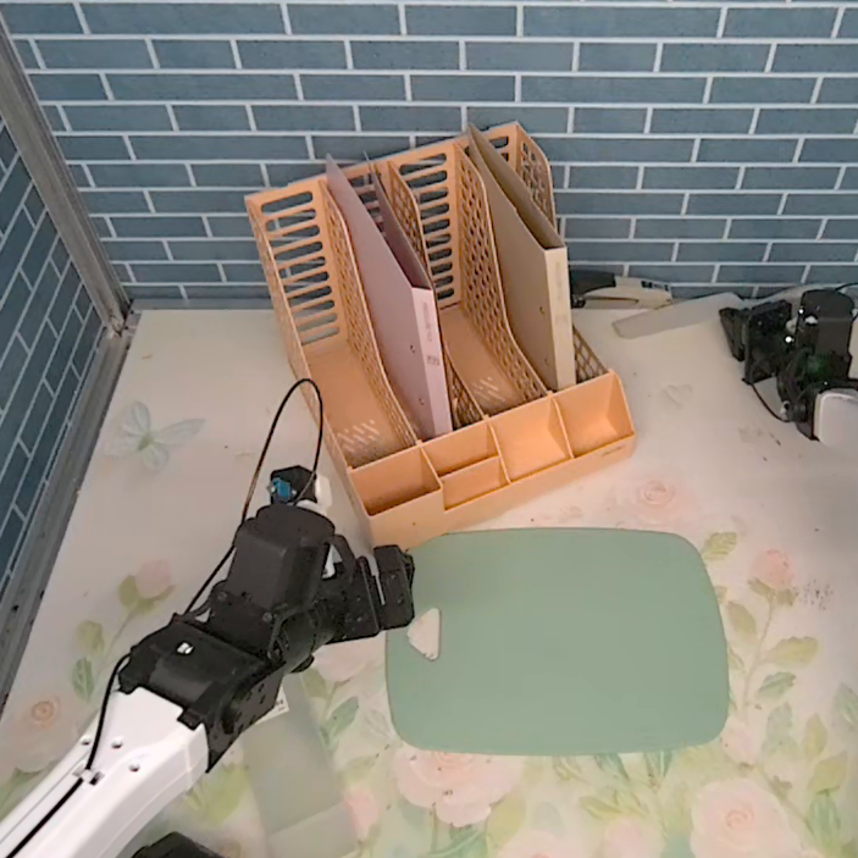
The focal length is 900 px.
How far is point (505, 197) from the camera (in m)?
0.908
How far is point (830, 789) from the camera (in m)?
0.840
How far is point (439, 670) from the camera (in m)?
0.910
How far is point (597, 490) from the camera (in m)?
1.044
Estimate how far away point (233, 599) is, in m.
0.613
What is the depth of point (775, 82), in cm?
101.5
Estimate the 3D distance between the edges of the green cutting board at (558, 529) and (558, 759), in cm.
24.8
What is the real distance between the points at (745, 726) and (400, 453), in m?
0.441
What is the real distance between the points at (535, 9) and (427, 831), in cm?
81.8
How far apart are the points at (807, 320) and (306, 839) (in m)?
0.717
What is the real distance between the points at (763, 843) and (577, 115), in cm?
78.4
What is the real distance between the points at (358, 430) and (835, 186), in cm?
66.8
